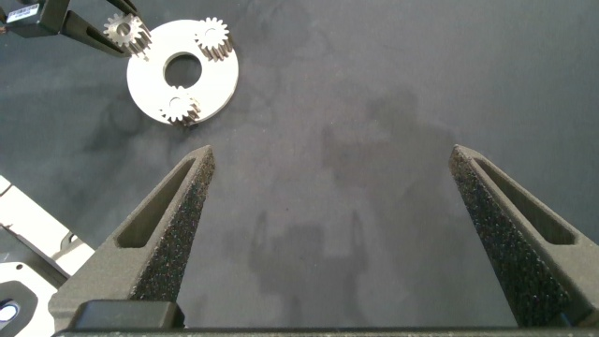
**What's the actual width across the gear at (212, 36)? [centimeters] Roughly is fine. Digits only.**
4

